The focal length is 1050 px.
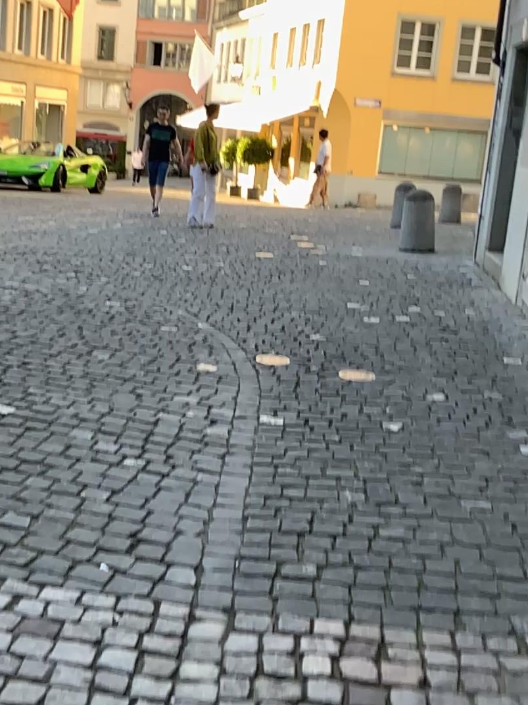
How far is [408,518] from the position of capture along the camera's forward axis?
351 cm

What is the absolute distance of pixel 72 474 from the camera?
12.0 ft

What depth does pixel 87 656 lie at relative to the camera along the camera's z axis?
2.48 m

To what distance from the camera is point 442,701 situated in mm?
2421

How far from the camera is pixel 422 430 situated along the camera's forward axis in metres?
4.49

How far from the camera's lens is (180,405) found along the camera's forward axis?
4.66 meters

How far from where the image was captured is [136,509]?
3.42m

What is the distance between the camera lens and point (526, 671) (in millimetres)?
2574

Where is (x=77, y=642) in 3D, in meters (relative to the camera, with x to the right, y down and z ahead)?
(-0.45, 0.70, 2.55)

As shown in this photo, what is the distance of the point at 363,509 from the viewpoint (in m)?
3.58
